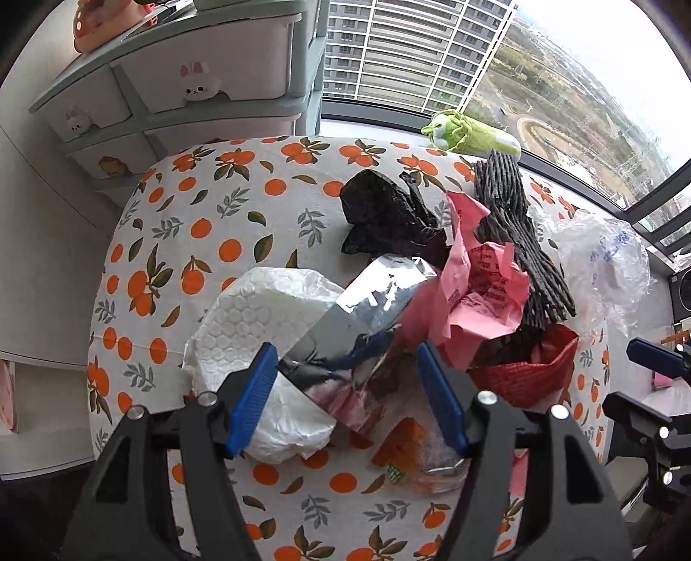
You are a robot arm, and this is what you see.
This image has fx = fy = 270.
estimated depth of the point at <494, 222> (millimeters): 210
camera-nearest of the point at <449, 345> and the point at <533, 278>: point at <449, 345>
the point at <507, 266> depth (millimeters): 151
the point at <410, 247> camera distance (millimeters): 181
the point at <135, 317> / the point at <543, 148> distance (millimeters): 1586
